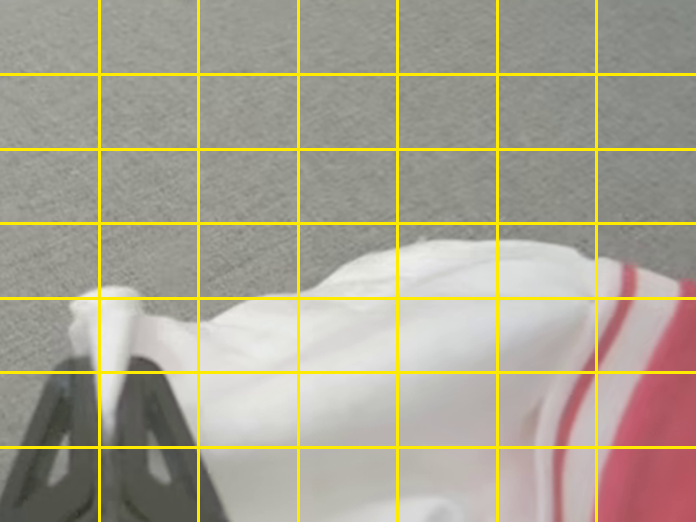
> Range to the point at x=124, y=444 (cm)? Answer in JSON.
{"estimate_cm": 8.4}
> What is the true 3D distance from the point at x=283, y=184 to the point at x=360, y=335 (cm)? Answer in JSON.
{"estimate_cm": 9.3}
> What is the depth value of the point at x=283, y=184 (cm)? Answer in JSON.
{"estimate_cm": 22.5}
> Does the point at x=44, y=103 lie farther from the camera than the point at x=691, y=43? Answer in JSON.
{"estimate": false}
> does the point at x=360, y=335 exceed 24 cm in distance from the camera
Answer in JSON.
{"estimate": false}
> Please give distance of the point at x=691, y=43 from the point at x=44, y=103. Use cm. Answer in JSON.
{"estimate_cm": 23.7}
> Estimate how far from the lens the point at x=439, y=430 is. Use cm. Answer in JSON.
{"estimate_cm": 14.5}
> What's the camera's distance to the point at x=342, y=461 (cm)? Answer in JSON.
{"estimate_cm": 12.9}
